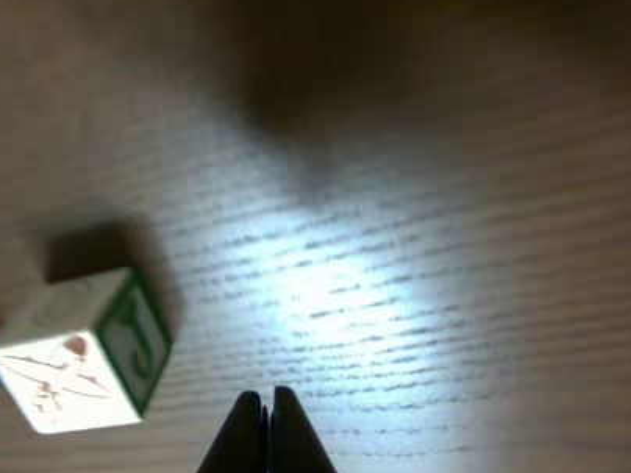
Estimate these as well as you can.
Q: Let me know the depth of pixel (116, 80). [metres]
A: Depth: 0.113 m.
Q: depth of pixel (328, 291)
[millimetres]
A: Looks like 135 mm.
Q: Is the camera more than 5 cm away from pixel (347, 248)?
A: Yes.
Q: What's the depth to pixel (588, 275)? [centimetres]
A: 13.0 cm.
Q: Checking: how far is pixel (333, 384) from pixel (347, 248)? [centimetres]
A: Roughly 4.4 cm.
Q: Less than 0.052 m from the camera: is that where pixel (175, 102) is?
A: No.
